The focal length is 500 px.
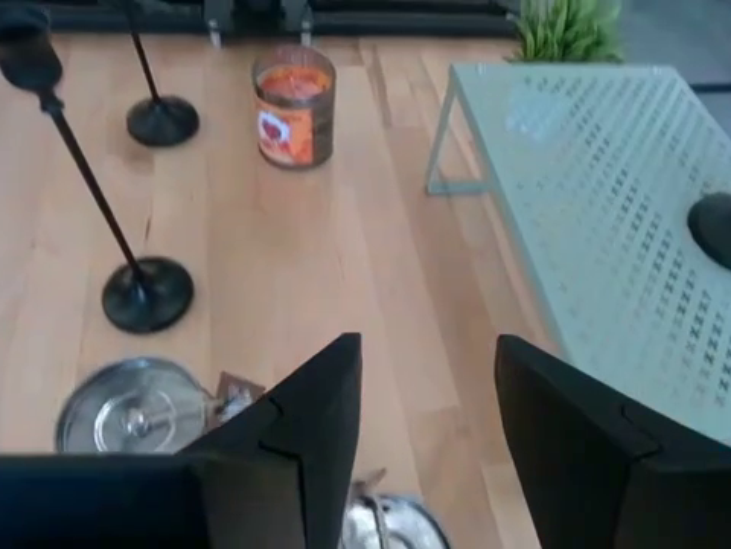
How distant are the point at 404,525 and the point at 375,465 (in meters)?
0.103

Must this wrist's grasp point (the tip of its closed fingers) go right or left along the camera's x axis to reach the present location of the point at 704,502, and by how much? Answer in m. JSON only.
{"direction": "right", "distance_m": 0.017}

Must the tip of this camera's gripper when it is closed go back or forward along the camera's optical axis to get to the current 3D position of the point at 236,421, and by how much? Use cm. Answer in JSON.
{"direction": "back", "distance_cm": 4.2}

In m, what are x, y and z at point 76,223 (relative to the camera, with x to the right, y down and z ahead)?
(-0.251, -0.044, 0.440)

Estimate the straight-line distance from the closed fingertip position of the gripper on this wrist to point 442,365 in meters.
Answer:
0.307

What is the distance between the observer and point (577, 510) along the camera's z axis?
70 millimetres

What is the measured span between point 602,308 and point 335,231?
0.253 metres

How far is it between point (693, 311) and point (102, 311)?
16.68 inches

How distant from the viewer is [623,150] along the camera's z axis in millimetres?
371

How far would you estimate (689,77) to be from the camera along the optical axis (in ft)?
7.185

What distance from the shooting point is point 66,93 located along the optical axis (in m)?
0.522

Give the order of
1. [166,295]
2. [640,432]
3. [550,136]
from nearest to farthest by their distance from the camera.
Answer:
[640,432]
[550,136]
[166,295]

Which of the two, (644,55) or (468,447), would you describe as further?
(644,55)

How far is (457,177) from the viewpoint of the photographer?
0.523 meters

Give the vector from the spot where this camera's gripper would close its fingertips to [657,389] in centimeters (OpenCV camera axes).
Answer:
(14.6, 4.5, 15.6)

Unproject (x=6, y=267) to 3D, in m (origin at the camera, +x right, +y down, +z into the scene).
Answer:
(-0.290, -0.006, 0.411)

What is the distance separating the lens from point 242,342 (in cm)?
39.9

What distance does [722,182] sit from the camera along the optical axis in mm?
365

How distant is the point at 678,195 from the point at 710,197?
0.021 meters

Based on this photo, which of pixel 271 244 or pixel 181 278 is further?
pixel 271 244

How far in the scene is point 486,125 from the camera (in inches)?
14.36

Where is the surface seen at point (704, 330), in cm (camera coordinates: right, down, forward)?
(20.6, 3.4, 29.0)

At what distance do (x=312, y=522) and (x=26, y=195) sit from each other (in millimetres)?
494

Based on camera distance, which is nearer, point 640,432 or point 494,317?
point 640,432

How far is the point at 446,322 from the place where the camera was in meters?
0.428

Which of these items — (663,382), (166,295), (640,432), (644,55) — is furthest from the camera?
(644,55)

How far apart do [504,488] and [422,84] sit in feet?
1.506
